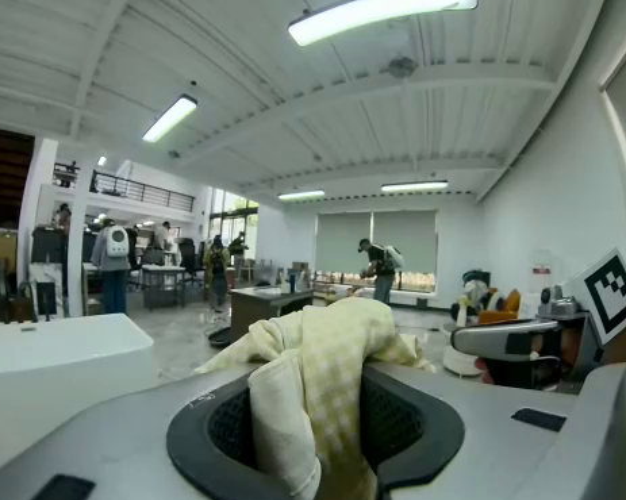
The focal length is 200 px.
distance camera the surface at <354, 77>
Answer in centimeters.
About 167.9 centimeters

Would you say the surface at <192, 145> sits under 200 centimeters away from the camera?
No

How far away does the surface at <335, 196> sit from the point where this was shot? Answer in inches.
About 211.1 inches

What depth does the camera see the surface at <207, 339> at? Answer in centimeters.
About 221.1 centimeters

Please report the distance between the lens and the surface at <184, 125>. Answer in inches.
About 93.1 inches

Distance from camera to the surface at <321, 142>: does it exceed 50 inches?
Yes

